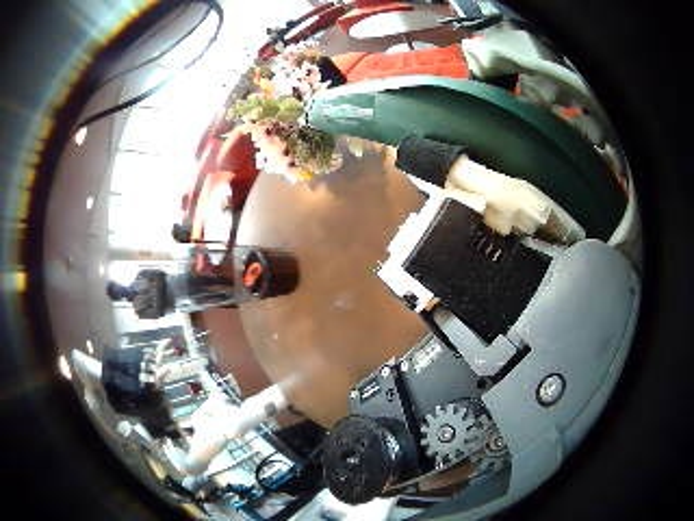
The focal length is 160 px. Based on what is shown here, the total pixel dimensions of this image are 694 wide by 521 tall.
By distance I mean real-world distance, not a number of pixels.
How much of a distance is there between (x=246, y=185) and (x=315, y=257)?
5.671ft

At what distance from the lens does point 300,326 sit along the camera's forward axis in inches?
14.70

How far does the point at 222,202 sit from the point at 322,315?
158.5cm

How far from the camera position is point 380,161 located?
0.884 feet

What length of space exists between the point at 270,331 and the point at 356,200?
43.4cm

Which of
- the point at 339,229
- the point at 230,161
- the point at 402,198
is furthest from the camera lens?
the point at 230,161

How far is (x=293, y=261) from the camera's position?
1.203 feet

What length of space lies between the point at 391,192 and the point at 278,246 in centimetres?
30.5

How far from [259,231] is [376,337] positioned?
43.3cm

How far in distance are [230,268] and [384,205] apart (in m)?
2.458

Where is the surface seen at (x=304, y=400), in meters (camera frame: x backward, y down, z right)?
(-0.377, 0.425, -0.108)

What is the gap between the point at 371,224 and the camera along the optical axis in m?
0.281

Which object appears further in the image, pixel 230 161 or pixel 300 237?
pixel 230 161

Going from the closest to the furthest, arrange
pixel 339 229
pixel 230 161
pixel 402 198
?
pixel 402 198, pixel 339 229, pixel 230 161

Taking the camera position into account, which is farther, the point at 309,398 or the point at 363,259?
the point at 309,398

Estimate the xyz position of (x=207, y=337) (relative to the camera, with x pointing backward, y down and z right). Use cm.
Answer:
(-325.5, 214.0, -355.2)

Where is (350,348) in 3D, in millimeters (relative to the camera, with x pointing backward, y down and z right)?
(-302, 184, 18)

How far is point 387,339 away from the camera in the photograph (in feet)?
0.863

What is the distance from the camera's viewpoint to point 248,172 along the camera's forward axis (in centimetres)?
137.0

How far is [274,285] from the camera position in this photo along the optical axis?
1.049ft

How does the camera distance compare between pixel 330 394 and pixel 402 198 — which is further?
pixel 330 394

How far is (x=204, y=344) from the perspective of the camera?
3.381 m

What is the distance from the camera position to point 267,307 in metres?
0.443
